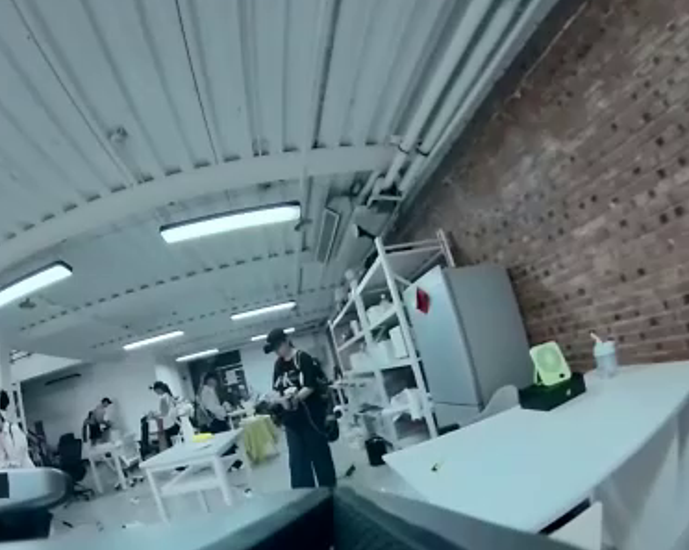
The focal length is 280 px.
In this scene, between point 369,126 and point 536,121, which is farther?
point 369,126

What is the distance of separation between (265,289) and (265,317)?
528 mm

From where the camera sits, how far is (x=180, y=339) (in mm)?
4428

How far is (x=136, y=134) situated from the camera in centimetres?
167.8

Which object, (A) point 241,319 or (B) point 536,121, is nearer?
(B) point 536,121

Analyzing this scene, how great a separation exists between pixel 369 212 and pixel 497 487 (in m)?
2.746

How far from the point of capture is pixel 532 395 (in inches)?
34.22

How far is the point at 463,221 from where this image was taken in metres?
2.236

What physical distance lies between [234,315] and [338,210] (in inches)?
106.88

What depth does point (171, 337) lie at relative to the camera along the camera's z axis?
4.394m

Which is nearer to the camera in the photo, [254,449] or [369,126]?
[369,126]

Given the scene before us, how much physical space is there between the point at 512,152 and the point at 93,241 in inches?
144.79

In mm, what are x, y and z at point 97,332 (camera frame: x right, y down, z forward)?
(-4247, 746, 3826)

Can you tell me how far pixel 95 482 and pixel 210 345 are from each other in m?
3.302

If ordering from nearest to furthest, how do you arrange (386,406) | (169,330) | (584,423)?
(584,423) < (386,406) < (169,330)

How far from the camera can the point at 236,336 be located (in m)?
4.720

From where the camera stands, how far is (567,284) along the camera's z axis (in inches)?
55.27

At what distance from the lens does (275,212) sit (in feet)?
7.976

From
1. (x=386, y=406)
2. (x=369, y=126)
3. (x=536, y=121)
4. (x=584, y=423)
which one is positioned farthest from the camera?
(x=386, y=406)

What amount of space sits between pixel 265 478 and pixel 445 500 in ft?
10.422

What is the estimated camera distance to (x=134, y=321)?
4.192 meters

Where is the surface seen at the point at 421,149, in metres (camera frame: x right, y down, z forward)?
(0.586, -0.992, 2.168)

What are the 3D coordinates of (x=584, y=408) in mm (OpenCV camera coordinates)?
(821, 396, 709)
